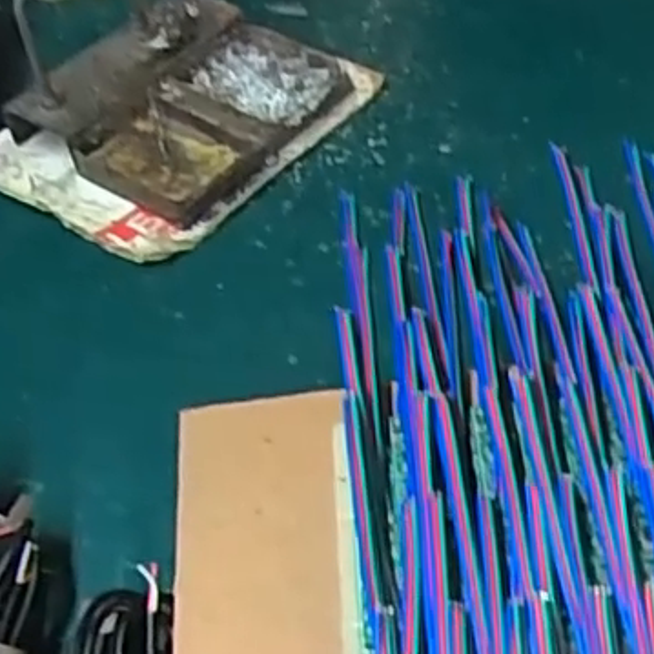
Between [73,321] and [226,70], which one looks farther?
[226,70]

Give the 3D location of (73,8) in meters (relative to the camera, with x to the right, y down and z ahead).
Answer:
(-0.126, -0.159, 0.549)

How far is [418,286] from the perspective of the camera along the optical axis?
0.34 m

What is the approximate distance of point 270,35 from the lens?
489 millimetres

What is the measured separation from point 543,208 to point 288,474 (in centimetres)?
17.4

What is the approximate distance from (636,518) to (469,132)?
0.740 feet

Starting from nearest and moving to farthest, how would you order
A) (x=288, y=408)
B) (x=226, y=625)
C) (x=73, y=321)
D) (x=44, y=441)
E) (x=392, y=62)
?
(x=226, y=625)
(x=288, y=408)
(x=44, y=441)
(x=73, y=321)
(x=392, y=62)

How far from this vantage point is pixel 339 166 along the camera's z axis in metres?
0.45

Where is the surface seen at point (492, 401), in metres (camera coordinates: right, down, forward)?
(0.047, 0.021, 0.294)

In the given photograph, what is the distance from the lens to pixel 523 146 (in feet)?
1.45

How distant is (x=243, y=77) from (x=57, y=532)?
23.5 centimetres

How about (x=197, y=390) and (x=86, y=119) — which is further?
(x=86, y=119)

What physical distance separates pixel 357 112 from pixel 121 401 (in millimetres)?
179

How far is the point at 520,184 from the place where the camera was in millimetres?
426

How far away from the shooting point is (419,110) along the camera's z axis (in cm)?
47.1

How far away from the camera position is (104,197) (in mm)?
442

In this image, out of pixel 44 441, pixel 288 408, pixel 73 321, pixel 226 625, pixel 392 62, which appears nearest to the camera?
pixel 226 625

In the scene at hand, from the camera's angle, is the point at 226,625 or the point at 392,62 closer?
the point at 226,625

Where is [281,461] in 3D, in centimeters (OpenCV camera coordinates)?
(-1.3, 3.8, 30.0)

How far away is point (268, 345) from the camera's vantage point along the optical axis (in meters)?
0.38

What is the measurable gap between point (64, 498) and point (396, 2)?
305 millimetres

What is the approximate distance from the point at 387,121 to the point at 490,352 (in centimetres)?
19.2

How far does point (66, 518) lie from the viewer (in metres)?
0.34
